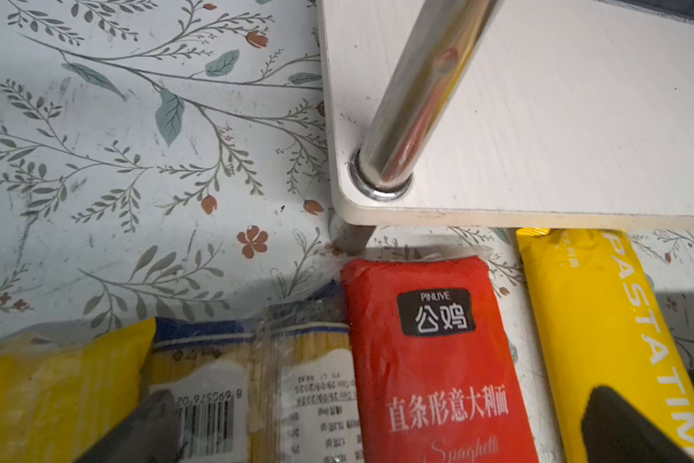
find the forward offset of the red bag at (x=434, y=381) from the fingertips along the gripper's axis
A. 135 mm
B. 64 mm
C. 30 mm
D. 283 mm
B.
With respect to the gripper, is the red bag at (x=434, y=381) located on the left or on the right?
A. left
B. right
B.
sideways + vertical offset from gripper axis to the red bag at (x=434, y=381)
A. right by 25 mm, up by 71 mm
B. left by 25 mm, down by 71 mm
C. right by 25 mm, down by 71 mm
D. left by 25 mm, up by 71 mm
C.
